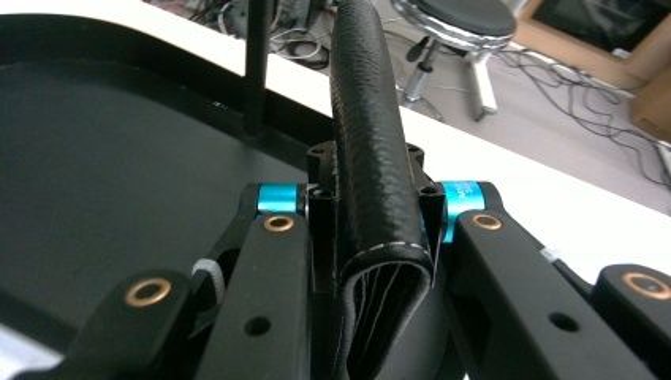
<question>Let me know the depth of the thin black post at (255, 72). A rough figure will do.</question>
<answer>18 cm</answer>
<question>Not the pixel distance, the real one: how far is pixel (159, 76) from the thin black post at (255, 72)? A rough figure will do.</question>
<answer>8 cm</answer>
<question>What distance is pixel (197, 119) from the camera at? A rough figure will do.</question>
<answer>21 cm</answer>
